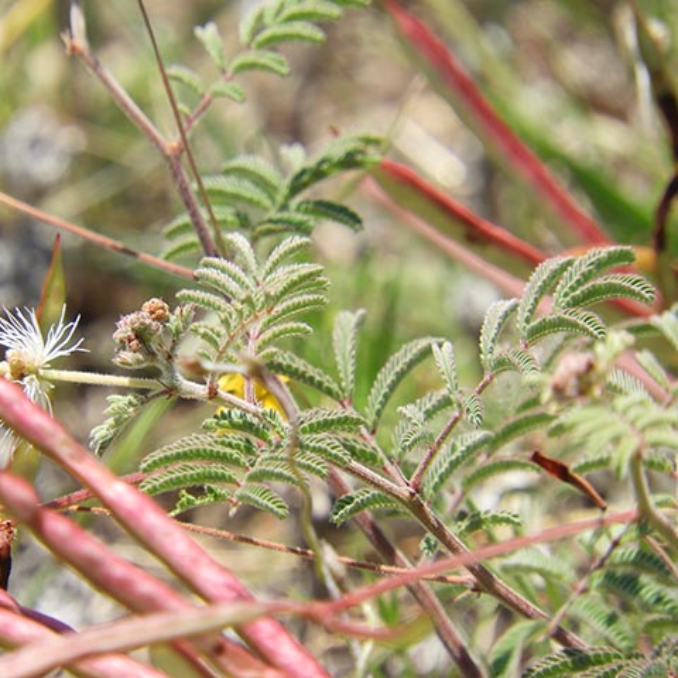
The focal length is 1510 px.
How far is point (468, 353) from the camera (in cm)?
27.6
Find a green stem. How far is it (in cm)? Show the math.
Position in the image: (99, 379)
Edges: (38, 375), (161, 384)
Size in the image = sqrt((161 - 38)^2 + (384 - 375)^2) = 123 px
Actual size: about 1.2 cm
Distance from the camera = focal length * actual size / size in the image = 1510 * 1.2 / 123 = 14.7 cm
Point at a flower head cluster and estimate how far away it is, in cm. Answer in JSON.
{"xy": [28, 348], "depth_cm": 15.8}
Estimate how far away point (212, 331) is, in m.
0.162
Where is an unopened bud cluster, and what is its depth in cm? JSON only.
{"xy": [144, 336], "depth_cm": 15.2}
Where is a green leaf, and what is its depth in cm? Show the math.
Position in the image: (194, 454)
Edges: (141, 459), (240, 452)
Size in the image = sqrt((240 - 141)^2 + (459 - 452)^2) = 99 px
Actual size: about 1.0 cm
Distance from the camera = focal length * actual size / size in the image = 1510 * 1.0 / 99 = 15.3 cm
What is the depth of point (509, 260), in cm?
22.7
